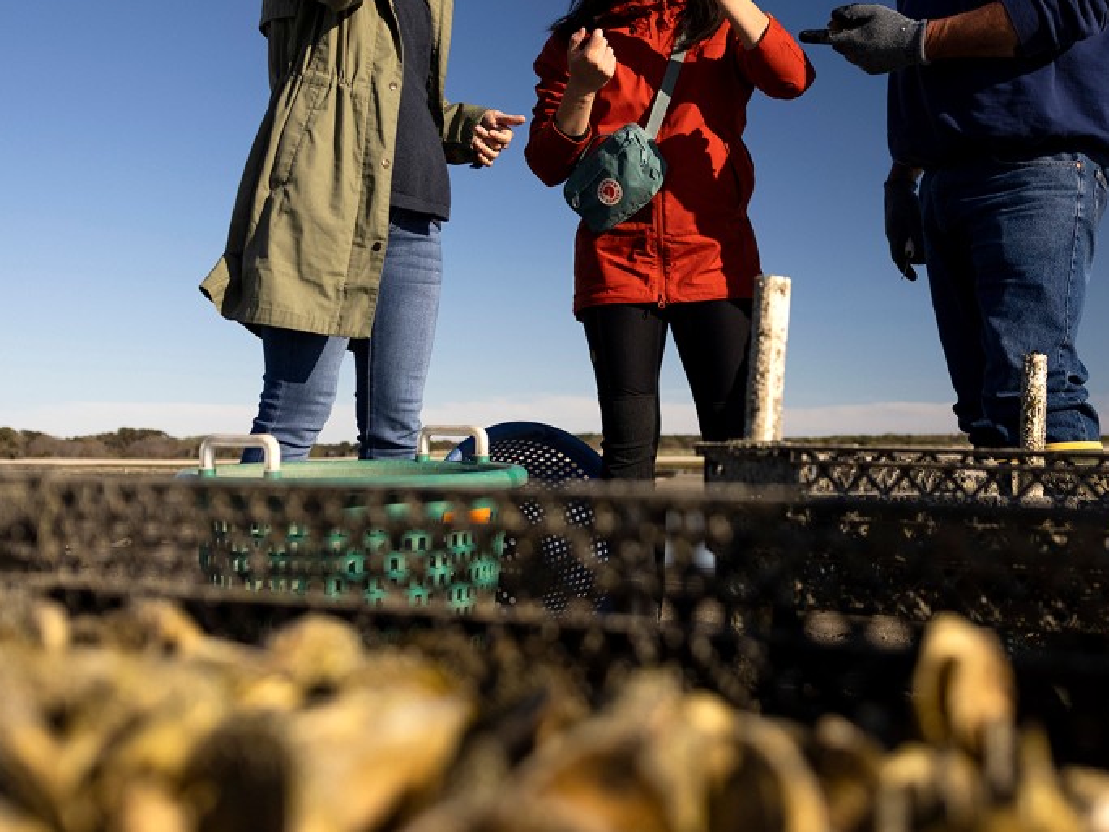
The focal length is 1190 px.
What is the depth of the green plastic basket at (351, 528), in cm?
122.5
